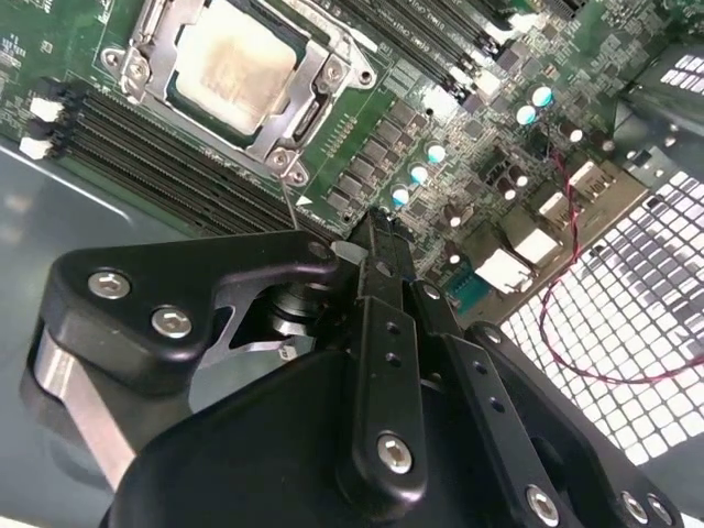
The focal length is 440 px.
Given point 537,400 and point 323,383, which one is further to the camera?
point 537,400

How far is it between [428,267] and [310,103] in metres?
0.107

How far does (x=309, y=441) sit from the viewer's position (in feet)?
0.216

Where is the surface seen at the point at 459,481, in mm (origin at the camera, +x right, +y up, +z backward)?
(18, -36, -70)

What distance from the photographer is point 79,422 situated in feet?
0.226

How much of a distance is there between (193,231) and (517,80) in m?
0.173

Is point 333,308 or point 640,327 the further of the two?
point 640,327

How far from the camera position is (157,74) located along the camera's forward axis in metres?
0.182

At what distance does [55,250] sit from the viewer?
18.2 centimetres

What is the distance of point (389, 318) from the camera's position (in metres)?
0.094

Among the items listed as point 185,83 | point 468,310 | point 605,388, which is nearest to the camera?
point 605,388

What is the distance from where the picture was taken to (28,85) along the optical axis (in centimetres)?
19.3

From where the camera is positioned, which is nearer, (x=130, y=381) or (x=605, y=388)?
(x=130, y=381)

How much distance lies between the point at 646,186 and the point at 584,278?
4.5 cm

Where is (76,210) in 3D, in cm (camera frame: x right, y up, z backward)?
(-12.8, 2.4, -20.3)

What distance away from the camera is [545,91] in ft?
0.594

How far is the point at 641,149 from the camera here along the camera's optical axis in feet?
0.590

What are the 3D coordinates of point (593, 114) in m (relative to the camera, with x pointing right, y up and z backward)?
(0.109, 0.066, -0.193)

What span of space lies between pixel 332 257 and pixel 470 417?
0.169 ft

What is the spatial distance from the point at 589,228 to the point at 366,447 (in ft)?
0.564

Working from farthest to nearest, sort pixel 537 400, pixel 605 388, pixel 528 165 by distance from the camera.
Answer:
1. pixel 528 165
2. pixel 605 388
3. pixel 537 400

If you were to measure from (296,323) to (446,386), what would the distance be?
0.039 meters

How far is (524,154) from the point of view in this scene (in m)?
0.204
